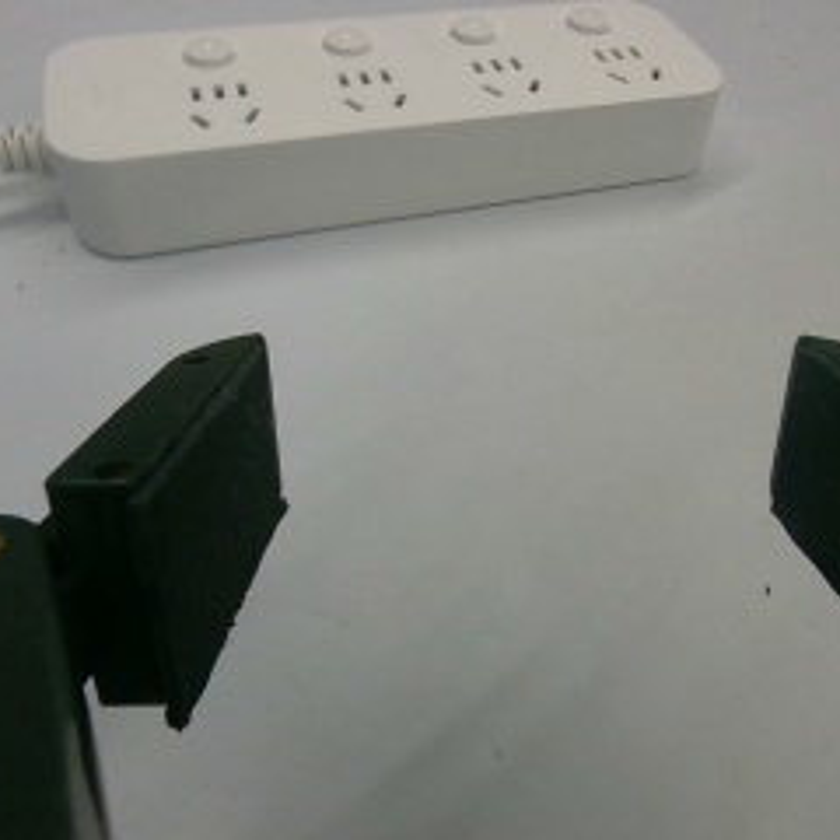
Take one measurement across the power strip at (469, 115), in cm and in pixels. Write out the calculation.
Physical size ≈ 19.2 cm
Edge pixels: (51, 152), (714, 95)
Size in the image = √((714 - 51)² + (152 - 95)²) = 665 px
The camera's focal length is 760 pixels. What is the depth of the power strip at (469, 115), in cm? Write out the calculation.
Distance = focal length × physical size / size in the image = 760 × 19.2 / 665 = 21.9 cm
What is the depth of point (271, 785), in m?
0.134
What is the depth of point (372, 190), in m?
0.224
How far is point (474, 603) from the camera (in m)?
0.159
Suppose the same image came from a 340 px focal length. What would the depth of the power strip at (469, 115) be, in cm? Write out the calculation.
Distance = focal length × physical size / size in the image = 340 × 19.2 / 665 = 9.8 cm
